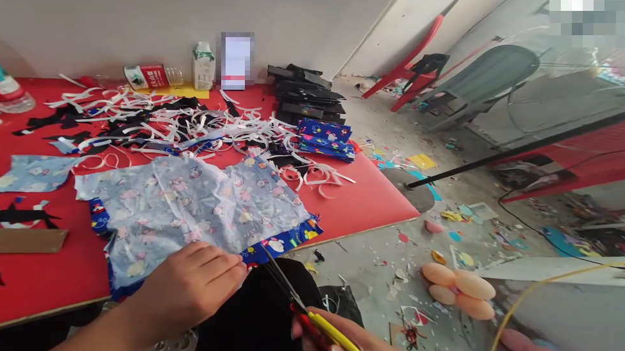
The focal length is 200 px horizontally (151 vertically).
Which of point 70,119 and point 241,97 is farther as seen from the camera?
point 241,97

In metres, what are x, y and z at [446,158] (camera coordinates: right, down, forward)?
(1.107, -0.229, 2.361)

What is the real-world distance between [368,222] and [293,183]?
0.160m

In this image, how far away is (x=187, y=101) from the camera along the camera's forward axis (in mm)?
393

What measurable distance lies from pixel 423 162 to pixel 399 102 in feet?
2.718

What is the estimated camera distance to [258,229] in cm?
30.4

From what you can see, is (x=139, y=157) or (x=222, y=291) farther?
(x=139, y=157)

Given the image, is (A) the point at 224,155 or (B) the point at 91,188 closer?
(B) the point at 91,188

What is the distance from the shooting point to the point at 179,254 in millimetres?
207

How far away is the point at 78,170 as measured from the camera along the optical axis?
21.6 centimetres

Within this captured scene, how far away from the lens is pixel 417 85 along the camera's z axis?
2.304 m

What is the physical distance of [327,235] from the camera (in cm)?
37.4

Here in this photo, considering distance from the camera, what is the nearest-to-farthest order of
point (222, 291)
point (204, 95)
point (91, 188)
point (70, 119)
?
point (222, 291), point (91, 188), point (70, 119), point (204, 95)

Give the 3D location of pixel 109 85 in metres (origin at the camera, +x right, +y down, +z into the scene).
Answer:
(-0.453, -0.276, 0.313)

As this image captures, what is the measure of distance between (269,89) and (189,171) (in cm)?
45.6

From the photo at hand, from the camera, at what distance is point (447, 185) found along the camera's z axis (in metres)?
2.140

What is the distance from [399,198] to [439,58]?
215.7cm

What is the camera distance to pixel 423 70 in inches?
84.84

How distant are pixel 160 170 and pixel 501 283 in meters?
1.877

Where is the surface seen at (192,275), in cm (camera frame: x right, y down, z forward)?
(-12.1, 13.8, 18.8)

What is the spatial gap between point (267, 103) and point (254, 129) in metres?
0.157

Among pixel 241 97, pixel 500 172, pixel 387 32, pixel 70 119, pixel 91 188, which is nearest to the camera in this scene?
pixel 91 188

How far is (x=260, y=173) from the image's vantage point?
14.67 inches
